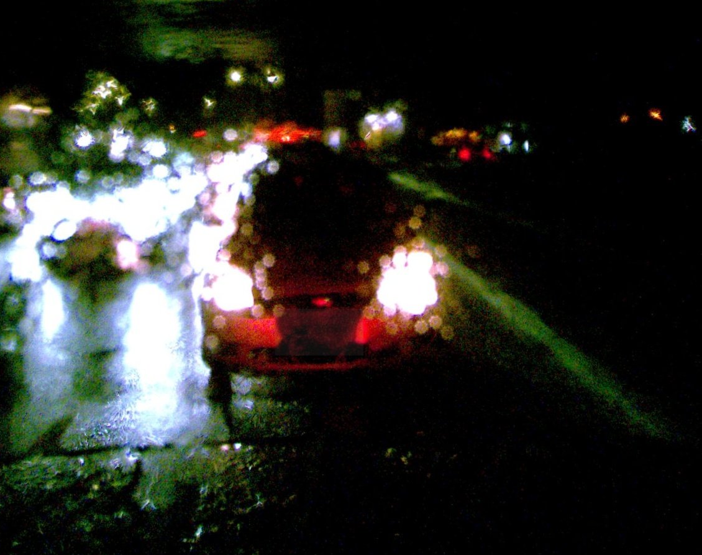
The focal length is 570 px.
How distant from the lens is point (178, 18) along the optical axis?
45.4ft

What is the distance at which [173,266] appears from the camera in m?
8.29

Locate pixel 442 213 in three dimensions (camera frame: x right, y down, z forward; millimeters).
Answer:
(1915, -1338, 11914)

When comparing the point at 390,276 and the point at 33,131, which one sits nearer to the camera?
the point at 390,276

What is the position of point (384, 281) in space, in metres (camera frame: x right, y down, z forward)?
(0.23, 0.02, 3.79)

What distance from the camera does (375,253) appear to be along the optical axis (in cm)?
429

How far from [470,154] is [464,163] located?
404 centimetres

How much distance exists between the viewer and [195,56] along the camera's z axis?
2016cm

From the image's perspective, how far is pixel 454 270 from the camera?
697cm

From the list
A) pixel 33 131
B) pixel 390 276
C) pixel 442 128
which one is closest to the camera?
pixel 390 276

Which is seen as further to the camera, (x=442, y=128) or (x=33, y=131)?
(x=442, y=128)

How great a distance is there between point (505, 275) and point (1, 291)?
16.4 feet

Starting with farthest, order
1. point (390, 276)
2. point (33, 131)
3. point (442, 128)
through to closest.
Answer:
point (442, 128), point (33, 131), point (390, 276)

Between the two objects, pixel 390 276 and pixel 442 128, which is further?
pixel 442 128

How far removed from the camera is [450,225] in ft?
33.5

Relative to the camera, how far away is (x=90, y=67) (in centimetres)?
2184

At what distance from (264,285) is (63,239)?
217 inches

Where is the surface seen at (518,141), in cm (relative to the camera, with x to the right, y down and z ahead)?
(1799, -1436, 5956)

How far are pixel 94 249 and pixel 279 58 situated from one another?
15.1 meters

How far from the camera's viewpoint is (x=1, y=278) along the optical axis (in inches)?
165

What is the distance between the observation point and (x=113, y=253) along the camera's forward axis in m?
8.19

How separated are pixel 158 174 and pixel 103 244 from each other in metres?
1.95

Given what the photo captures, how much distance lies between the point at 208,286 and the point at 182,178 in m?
7.75
